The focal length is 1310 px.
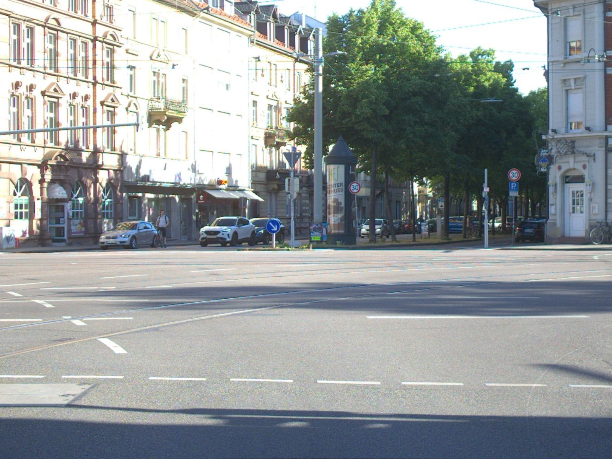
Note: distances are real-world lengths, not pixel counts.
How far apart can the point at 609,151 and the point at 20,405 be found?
5069cm

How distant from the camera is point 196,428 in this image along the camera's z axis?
28.6ft

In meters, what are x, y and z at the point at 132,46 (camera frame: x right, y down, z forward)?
(-10.15, -10.60, 76.61)

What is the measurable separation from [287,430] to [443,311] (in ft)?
31.7

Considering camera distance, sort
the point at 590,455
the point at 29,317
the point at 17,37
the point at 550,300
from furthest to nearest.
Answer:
the point at 17,37 > the point at 550,300 > the point at 29,317 > the point at 590,455

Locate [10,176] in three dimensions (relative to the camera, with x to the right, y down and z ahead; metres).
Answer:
(-14.26, -2.56, 63.46)

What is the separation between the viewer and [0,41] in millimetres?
62478

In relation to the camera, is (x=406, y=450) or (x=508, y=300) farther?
(x=508, y=300)

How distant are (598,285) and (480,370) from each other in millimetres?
11882

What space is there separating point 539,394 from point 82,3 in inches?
2501

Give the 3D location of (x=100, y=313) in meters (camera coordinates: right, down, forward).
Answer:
(-2.73, 1.10, 17.43)

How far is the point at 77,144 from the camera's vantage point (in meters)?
70.0

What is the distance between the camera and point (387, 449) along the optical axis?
26.5ft

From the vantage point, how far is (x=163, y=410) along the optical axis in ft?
30.9

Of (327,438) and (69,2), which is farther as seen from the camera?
(69,2)

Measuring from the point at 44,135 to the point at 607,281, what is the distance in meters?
47.3

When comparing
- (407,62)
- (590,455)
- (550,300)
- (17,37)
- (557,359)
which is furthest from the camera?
(407,62)

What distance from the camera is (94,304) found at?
741 inches

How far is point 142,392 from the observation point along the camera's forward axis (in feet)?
32.9

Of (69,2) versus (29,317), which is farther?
(69,2)

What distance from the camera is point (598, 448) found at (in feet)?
27.1

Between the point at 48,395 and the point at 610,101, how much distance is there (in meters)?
50.5

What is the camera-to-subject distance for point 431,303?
19148 millimetres
